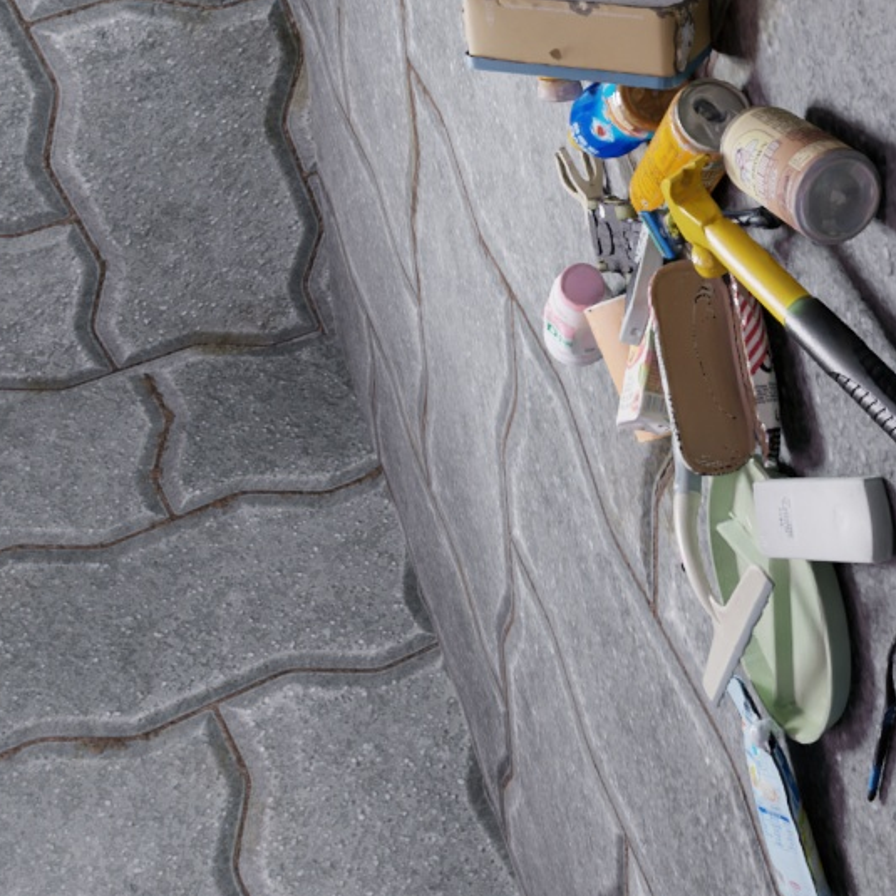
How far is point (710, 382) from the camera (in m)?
1.079
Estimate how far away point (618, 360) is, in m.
1.257
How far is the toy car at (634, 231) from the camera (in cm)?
132.5
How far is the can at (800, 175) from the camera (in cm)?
93.8
